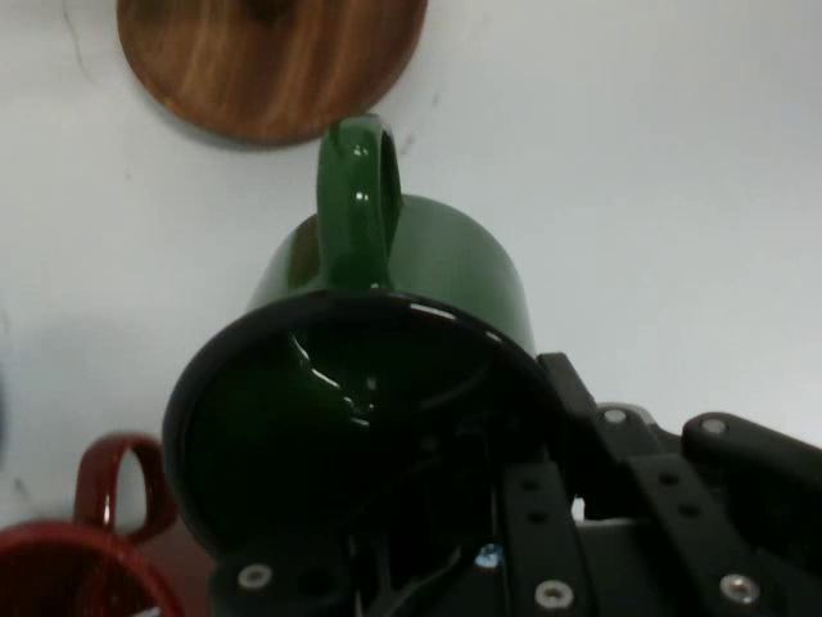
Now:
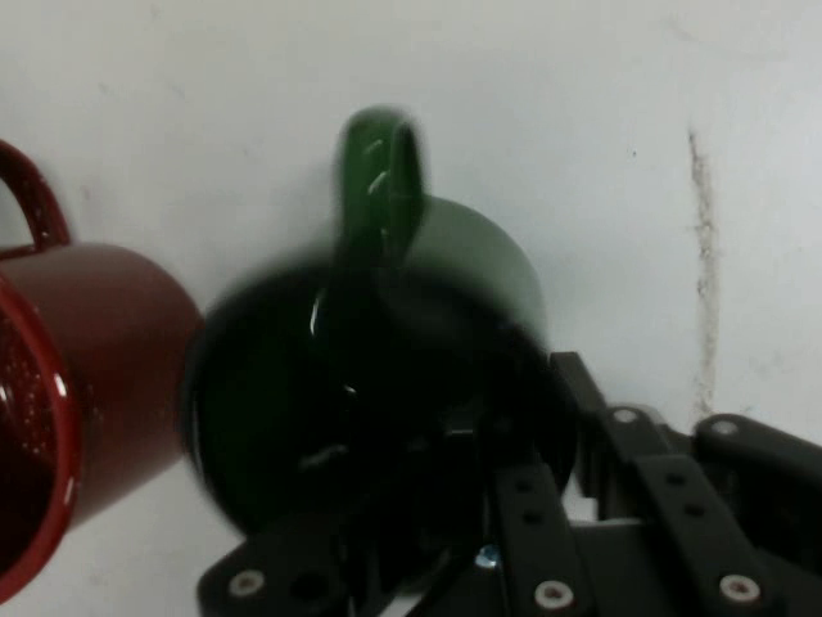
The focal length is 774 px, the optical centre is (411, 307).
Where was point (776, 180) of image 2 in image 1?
hidden
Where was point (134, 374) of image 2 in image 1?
out of view
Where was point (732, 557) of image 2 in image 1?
on the gripper
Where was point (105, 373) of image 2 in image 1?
out of view
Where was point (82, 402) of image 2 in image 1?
out of view
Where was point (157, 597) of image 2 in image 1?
out of view
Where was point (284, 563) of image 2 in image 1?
on the gripper
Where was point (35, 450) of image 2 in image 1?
out of view
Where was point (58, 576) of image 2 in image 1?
out of view
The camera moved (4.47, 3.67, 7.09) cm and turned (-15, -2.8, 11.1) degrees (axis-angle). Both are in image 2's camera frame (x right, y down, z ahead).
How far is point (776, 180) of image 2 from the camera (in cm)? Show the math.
Same point in image 1: hidden, so can't triangulate
Estimated depth: about 22.9 cm
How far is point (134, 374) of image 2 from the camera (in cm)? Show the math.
Same point in image 1: out of view, so can't triangulate
Estimated depth: about 21.6 cm
